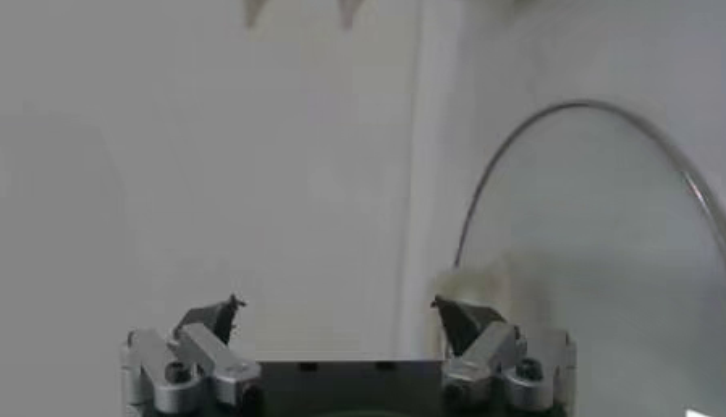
If you measured from the camera, how much farther would point (285, 7) be than point (675, 7)? Give it in inches. Round it. Leave out the unit. -> 15
If you measured from the camera, how much farther would point (97, 164) be than point (707, 210)? Give it in inches. Round it. Leave out the unit. -> 14
Checking: how far is point (4, 416) from my camera right now? Give it in inches. Round it. Leave out the unit. -> 22
How far into the scene is point (277, 264), counting from the camera? Give it in inches. Round it. Leave out the unit. -> 24
How far is point (707, 210) located from point (4, 416)? Give it in inches. Round it. Leave out the unit. -> 26
Looking at this photo, what's the depth of point (288, 23)? Give it in inches. Round it. Leave out the unit. -> 25
